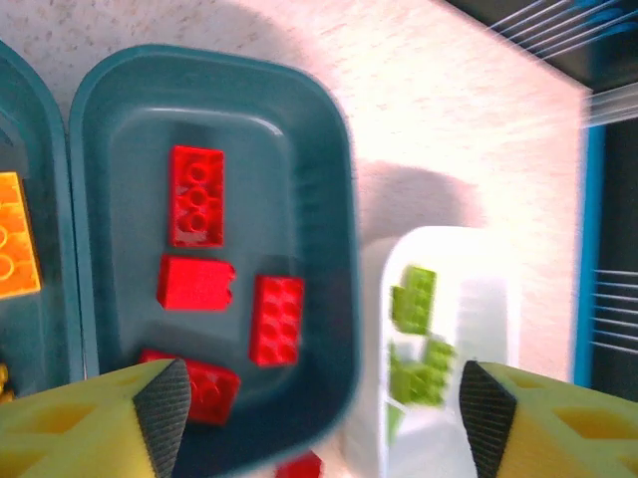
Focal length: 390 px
Work out how far point column 417, row 439 is from the camera's viewpoint. Report lengths in inches. Reply in plain English. Depth: 15.1 inches.
At what distance from the camera does point column 445, row 119 appear in inches? Reply in plain English. Looks like 16.1 inches.
Tell me whether point column 591, row 216 is closer to the camera than point column 469, row 242. No
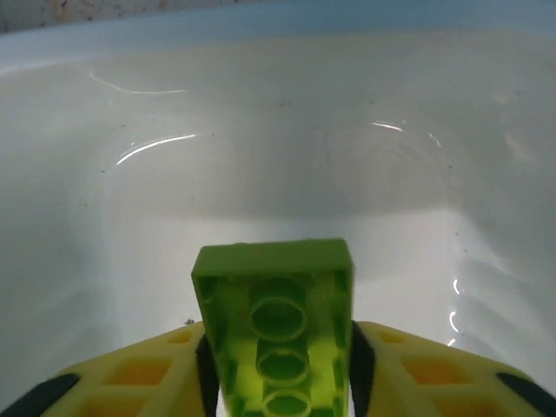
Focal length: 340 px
Work out how far point column 228, row 281 is from the camera's viewpoint. Report lengths in inches. Reply in plain English. Depth: 2.9 inches.
At what distance from the camera does point column 16, row 334 appear in inches? Reply in plain English. Looks like 5.0 inches.
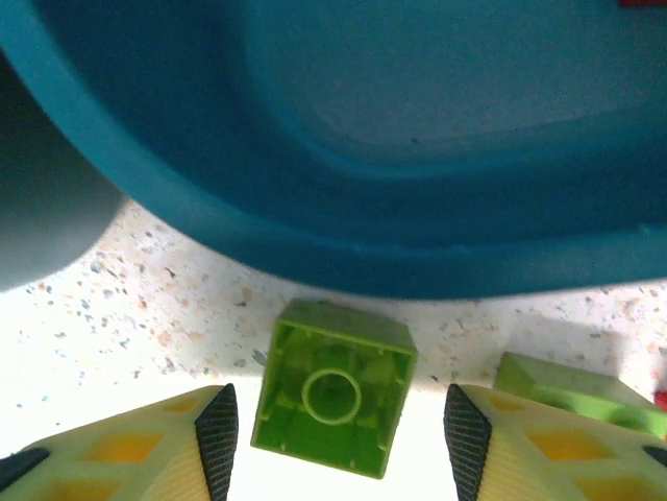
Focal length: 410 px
Work out how far point column 276, row 400 is from the camera's viewpoint. Report lengths in inches. Reply in plain English. Depth: 3.9 inches.
At what distance from the camera does point column 77, row 297 appear in inches? Reply in plain English. Looks like 4.6 inches.
